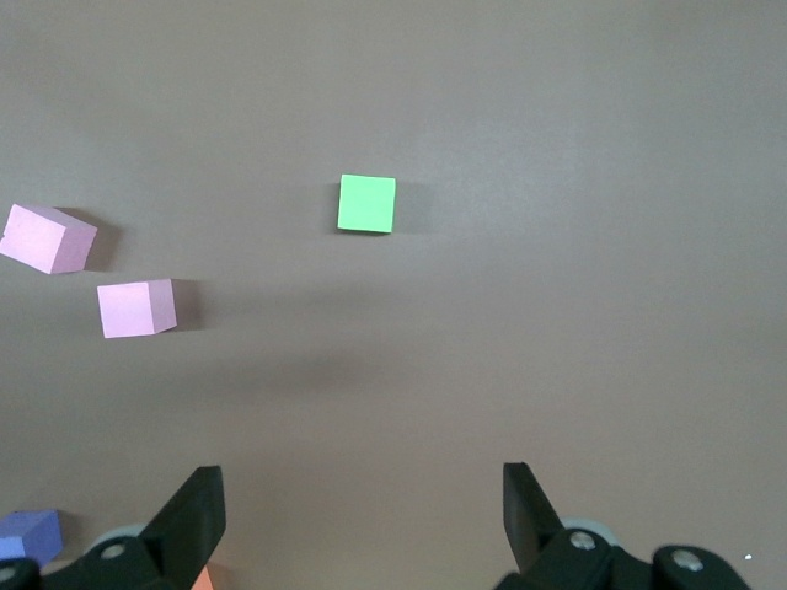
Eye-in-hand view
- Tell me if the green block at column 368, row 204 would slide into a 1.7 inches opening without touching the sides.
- no
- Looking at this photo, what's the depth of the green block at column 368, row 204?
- Depth: 53.7 centimeters.
